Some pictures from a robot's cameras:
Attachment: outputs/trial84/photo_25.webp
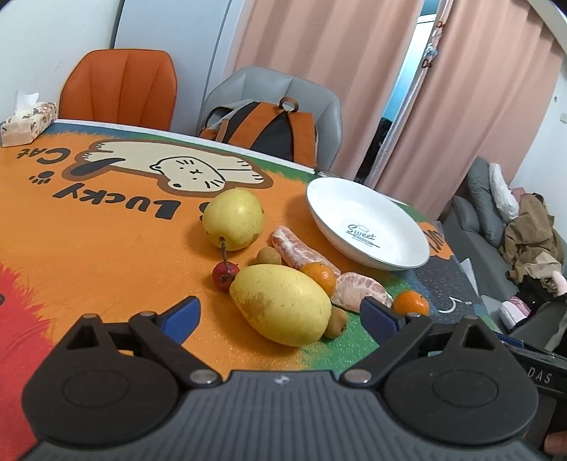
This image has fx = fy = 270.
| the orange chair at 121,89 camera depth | 77cm |
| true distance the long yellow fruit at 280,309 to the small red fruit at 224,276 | 7cm |
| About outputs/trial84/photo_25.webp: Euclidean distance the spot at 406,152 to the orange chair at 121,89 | 166cm |
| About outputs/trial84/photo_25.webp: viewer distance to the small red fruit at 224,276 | 23cm |
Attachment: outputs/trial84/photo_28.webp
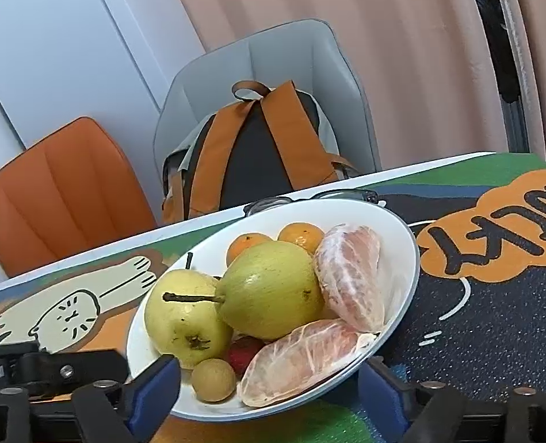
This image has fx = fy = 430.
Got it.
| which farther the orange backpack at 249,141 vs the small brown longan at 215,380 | The orange backpack |
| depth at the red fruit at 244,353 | 25cm |
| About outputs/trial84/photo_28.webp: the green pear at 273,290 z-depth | 23cm |
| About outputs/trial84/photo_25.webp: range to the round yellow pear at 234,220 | 24cm |
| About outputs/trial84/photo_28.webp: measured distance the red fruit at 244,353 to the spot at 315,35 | 64cm |
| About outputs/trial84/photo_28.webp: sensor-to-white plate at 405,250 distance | 26cm |
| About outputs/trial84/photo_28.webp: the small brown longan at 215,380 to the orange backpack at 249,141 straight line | 55cm |
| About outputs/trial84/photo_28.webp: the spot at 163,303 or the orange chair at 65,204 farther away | The orange chair at 65,204 |
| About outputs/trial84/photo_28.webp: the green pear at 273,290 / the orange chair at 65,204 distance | 105cm |
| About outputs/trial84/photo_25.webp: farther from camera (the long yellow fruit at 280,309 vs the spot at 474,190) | The spot at 474,190 |
